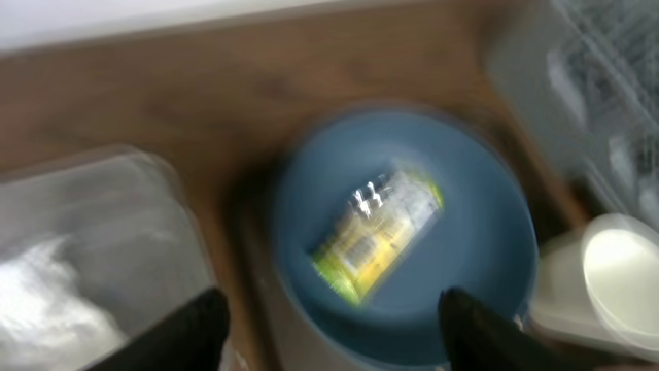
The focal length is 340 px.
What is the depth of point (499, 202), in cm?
27.7
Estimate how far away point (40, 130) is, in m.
0.283
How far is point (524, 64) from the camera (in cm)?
33.5
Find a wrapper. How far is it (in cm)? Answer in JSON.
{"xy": [376, 237], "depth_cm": 25.6}
